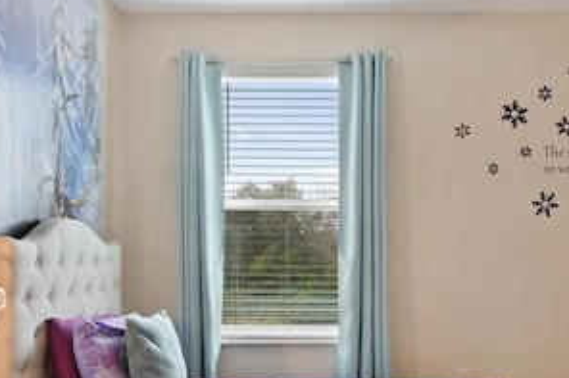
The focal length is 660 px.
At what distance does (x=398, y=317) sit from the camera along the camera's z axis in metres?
3.67

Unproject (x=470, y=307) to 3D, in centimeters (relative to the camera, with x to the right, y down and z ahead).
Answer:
(105, 68, 364)

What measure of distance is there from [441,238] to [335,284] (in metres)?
0.67

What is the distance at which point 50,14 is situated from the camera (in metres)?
3.11

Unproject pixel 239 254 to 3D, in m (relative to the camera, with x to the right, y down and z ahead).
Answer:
(-0.26, 0.39, 3.93)

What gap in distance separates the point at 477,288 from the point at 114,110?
2.27 m

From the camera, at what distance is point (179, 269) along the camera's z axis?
12.4 feet

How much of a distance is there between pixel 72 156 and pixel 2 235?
736 mm

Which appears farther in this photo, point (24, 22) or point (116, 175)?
point (116, 175)

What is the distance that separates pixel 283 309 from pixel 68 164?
4.67 feet

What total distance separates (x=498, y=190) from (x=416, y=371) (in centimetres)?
113

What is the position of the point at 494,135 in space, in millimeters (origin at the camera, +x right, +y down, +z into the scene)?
(1196, -303, 3686)

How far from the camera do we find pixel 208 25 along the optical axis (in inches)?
155

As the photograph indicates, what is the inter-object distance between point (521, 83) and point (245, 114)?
1.60 meters

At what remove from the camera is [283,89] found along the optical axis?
395 centimetres

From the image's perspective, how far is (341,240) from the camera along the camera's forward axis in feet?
12.1

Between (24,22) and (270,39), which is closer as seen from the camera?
(24,22)

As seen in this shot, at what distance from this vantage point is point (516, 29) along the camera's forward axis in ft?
12.2

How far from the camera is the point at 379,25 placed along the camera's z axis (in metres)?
3.82

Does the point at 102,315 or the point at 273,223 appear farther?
the point at 273,223

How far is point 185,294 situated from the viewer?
12.1 feet
